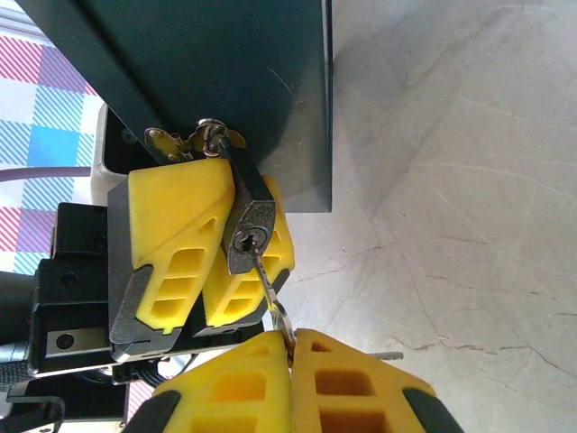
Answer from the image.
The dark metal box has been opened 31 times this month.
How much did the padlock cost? The photo can't show that.
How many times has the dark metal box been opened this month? 31 times
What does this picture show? Yellow and black robot grippers are at a padlock hanging from a latch on a dark metal box, with one gripper holding a key in the lock.
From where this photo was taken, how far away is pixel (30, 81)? 73.0 centimeters
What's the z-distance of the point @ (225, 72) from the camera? 10.4 centimeters
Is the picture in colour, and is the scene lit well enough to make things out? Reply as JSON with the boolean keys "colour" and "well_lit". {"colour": true, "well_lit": true}
